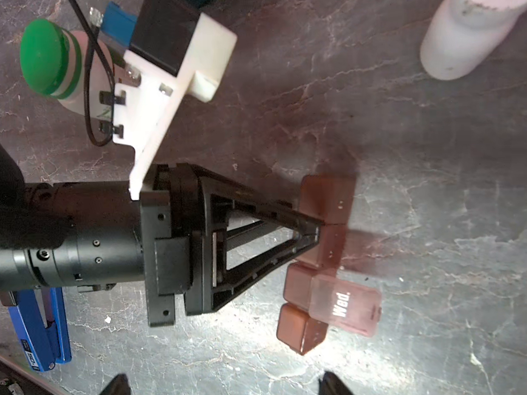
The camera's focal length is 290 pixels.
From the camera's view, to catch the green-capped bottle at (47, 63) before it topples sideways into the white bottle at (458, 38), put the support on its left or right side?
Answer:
Right
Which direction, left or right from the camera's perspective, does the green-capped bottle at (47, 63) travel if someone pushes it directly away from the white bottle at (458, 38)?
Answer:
Left
